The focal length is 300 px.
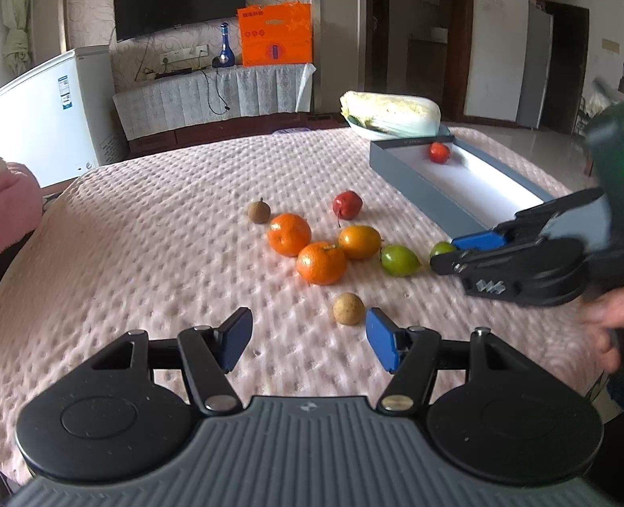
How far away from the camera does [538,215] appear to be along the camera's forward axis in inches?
7.21

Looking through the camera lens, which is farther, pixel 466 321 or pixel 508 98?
pixel 508 98

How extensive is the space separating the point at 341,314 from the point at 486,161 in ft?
1.201

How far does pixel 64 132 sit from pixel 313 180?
1731mm

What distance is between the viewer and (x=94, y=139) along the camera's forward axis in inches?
51.11

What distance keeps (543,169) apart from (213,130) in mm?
2447

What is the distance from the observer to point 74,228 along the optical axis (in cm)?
32.4

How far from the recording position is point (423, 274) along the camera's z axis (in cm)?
26.1

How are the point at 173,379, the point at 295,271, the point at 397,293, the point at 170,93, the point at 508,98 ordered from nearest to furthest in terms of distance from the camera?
the point at 173,379
the point at 397,293
the point at 295,271
the point at 170,93
the point at 508,98

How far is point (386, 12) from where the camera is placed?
8.201 ft

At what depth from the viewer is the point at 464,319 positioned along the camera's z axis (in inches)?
8.64

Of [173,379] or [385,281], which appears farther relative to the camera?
[385,281]

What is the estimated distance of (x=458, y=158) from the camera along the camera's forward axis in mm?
451

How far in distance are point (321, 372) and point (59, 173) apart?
200.7cm

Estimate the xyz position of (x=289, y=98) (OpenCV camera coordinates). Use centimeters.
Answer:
(-13.6, -93.0, 162.3)

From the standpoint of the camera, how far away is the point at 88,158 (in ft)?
4.360

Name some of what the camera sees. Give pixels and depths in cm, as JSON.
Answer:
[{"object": "brown round fruit", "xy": [348, 308], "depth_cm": 21.2}]

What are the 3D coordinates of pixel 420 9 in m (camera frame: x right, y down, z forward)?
(1.309, -2.878, 2.478)
